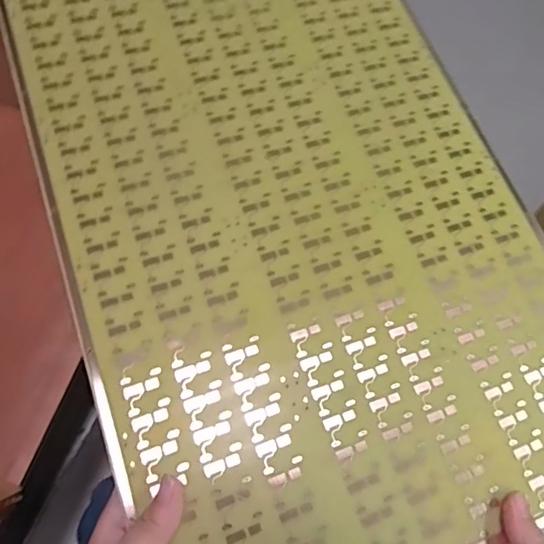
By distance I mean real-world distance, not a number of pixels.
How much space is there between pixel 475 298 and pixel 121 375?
23.8 centimetres

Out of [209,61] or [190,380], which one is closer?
[190,380]

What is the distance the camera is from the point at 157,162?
1.187 feet

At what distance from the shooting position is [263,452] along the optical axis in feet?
0.953

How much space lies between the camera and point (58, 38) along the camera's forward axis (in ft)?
1.290

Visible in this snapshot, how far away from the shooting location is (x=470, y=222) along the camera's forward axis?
362 millimetres

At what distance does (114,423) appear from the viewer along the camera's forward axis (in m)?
0.290

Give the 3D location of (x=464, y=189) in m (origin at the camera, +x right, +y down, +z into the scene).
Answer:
(0.145, -0.061, 0.372)

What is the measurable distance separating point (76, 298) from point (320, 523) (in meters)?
0.199

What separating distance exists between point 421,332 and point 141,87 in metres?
0.271

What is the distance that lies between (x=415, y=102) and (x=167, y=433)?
310 millimetres

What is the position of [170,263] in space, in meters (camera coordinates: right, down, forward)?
(-0.066, -0.004, 0.333)

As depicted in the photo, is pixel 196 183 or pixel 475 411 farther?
pixel 196 183

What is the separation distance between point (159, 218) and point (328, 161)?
130 mm

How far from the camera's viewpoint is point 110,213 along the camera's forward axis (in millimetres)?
344

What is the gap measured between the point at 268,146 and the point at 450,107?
154 mm

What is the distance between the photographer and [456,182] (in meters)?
0.374

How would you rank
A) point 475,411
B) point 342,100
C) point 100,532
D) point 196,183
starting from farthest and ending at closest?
1. point 342,100
2. point 196,183
3. point 475,411
4. point 100,532

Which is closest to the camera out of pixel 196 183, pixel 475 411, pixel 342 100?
pixel 475 411

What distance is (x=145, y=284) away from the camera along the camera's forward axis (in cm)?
32.6

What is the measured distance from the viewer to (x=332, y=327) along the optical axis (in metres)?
0.323

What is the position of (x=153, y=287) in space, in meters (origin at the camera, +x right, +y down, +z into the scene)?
(-0.075, 0.011, 0.326)

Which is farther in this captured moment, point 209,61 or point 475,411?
point 209,61
